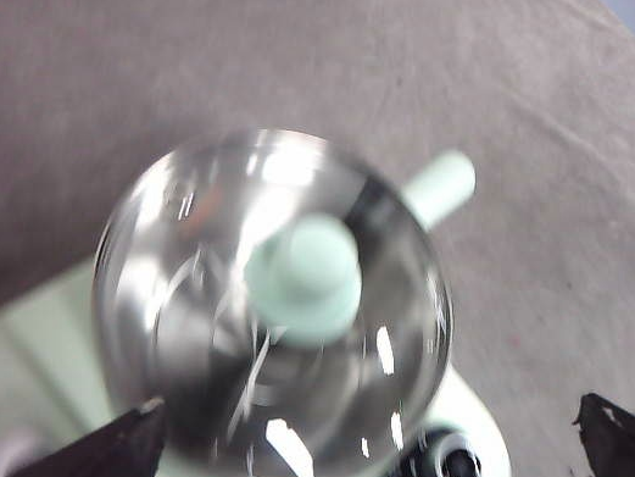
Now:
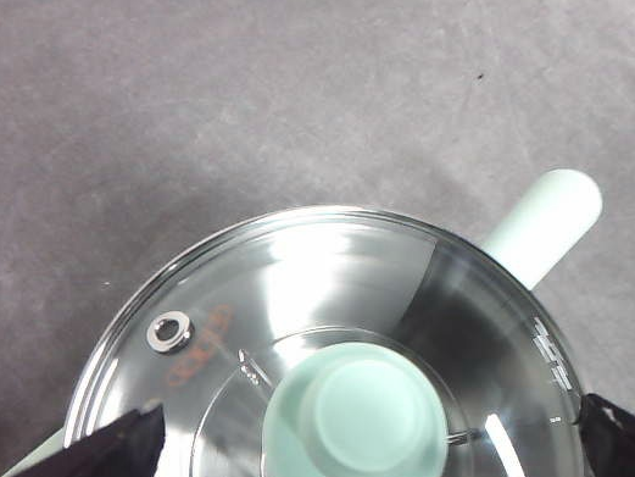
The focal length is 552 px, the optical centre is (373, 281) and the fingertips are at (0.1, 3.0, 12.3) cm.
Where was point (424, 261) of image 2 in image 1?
[355, 194]
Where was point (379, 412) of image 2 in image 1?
[327, 255]
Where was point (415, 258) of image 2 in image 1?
[348, 189]
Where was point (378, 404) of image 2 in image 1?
[327, 250]
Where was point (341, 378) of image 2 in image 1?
[306, 233]
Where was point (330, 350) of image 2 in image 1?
[297, 222]
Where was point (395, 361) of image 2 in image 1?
[338, 233]
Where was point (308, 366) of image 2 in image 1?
[279, 232]
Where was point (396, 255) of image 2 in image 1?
[335, 185]
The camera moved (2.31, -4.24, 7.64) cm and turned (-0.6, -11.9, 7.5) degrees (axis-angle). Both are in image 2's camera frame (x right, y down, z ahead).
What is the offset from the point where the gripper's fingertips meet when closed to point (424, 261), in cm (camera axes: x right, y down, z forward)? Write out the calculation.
Same point in image 1: (355, 194)
Lens distortion: small
Corrected for the turn = (355, 194) rotated by (0.6, 11.9, -7.5) degrees = (459, 182)
Disparity in y = 182 - 261 = -79 px
Pixels from centre = 182 - 281 = -99 px
Depth = (focal length × move down - pixels from centre × move ahead) / disparity = (552 × (-4.24) - (-99) × 7.64) / (-79) = (-2340.48 - (-756.36)) / (-79) = -1584.12 / (-79) = 20.1 cm
Right of the camera = (x - centre x) × depth / focal length = (424 - 373) × 20.1 / 552 = 1.9 cm
Down from the camera = (y - centre y) × depth / focal length = (261 - 281) × 20.1 / 552 = -0.7 cm
From the fingertips = (right, down, depth) - fingertips = (1.9, -0.7, 20.1) - (0.1, 3.0, 12.3) = (1.8, -3.7, 7.8) cm
Would closing now pinch that exact spot? no
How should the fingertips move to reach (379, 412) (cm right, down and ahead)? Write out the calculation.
Same point in image 1: (327, 255)
Lens distortion: small
Corrected for the turn = (327, 255) rotated by (0.6, 11.9, -7.5) degrees = (438, 248)
Disparity in y = 248 - 412 = -164 px
Pixels from centre = 248 - 281 = -33 px
Depth = (focal length × move down - pixels from centre × move ahead) / disparity = (552 × (-4.24) - (-33) × 7.64) / (-164) = (-2340.48 - (-252.12)) / (-164) = -2088.36 / (-164) = 12.7 cm
Right of the camera = (x - centre x) × depth / focal length = (379 - 373) × 12.7 / 552 = 0.1 cm
Down from the camera = (y - centre y) × depth / focal length = (412 - 281) × 12.7 / 552 = 3.0 cm
From the fingertips = (right, down, depth) - fingertips = (0.1, 3.0, 12.7) - (0.1, 3.0, 12.3) = (0.0, 0.0, 0.4) cm
Would closing now pinch that exact spot? yes
